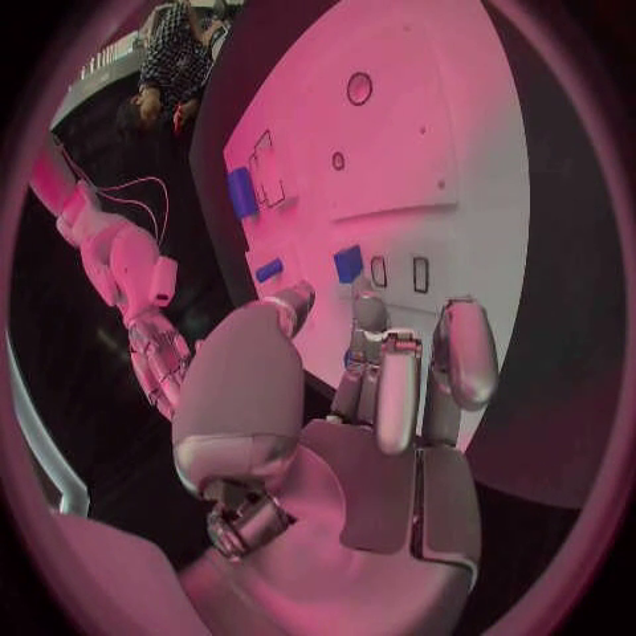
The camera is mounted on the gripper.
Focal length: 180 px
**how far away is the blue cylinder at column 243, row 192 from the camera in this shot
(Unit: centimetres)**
Roughly 22.1 centimetres.

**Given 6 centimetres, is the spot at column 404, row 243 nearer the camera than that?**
no

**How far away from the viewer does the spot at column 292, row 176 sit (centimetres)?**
About 17.2 centimetres.

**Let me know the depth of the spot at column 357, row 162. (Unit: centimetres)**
Depth: 12.2 centimetres.

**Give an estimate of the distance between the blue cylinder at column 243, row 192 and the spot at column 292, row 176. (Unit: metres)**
Approximately 0.096 metres.

